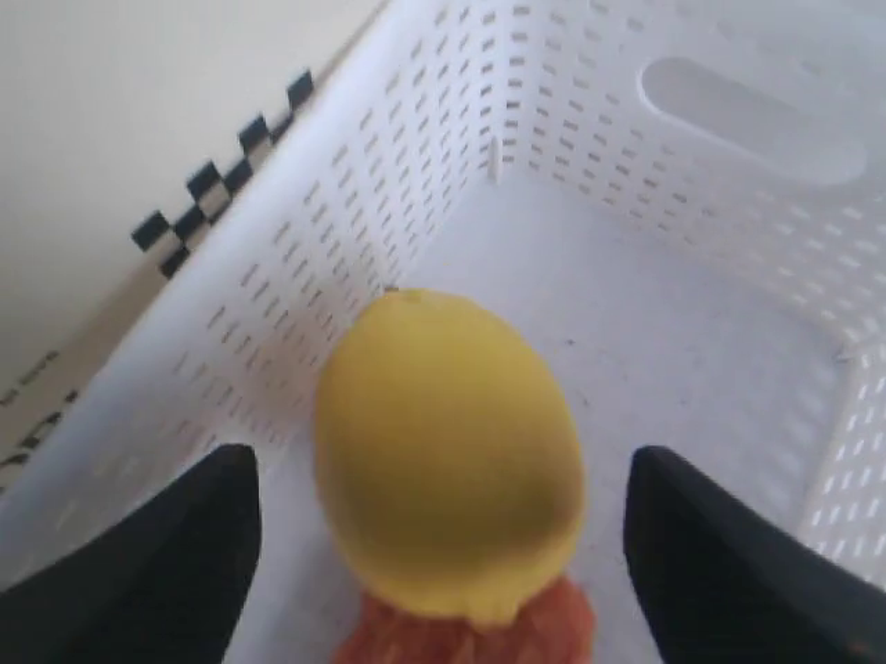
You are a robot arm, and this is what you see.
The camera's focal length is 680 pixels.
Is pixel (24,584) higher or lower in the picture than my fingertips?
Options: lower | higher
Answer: lower
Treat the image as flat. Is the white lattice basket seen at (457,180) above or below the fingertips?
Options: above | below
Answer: above
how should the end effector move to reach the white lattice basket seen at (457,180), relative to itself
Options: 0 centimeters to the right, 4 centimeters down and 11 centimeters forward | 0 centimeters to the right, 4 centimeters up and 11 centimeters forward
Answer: 0 centimeters to the right, 4 centimeters up and 11 centimeters forward
